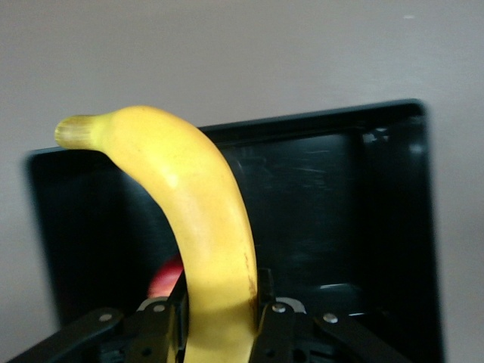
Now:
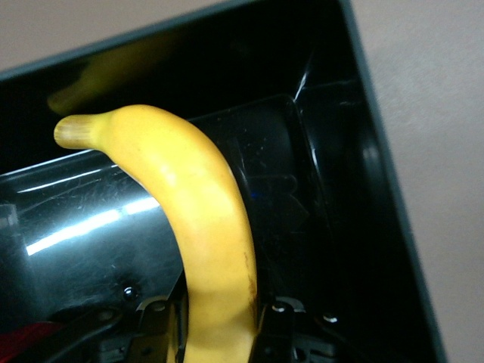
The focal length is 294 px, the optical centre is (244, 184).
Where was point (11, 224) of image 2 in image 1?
hidden
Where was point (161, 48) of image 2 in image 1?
[328, 115]
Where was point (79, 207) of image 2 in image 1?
hidden
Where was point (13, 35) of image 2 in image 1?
[178, 57]
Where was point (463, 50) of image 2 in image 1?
[465, 113]
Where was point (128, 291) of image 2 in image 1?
hidden
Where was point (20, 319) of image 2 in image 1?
[165, 248]
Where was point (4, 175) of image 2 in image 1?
hidden
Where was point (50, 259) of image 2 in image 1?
hidden
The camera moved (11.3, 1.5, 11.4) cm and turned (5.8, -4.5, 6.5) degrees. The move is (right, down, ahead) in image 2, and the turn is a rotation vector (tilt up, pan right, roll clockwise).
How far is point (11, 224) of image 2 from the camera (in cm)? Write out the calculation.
Same point in image 1: hidden, so can't triangulate
Depth ≈ 21.6 cm
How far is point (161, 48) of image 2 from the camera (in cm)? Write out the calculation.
Same point in image 1: (328, 115)
Lens distortion: small
With the camera's turn undone = (328, 115) rotated by (-5.8, 4.5, -6.5) degrees = (345, 134)
Parallax in x = 345 - 161 = 184 px
Pixels from centre = 345 - 244 = 101 px
Depth = (focal length * move right - pixels from centre * move ahead) / parallax = (294 * 11.3 - 101 * 11.4) / 184 = (3322.2 - 1151.4) / 184 = 2170.8 / 184 = 11.8 cm
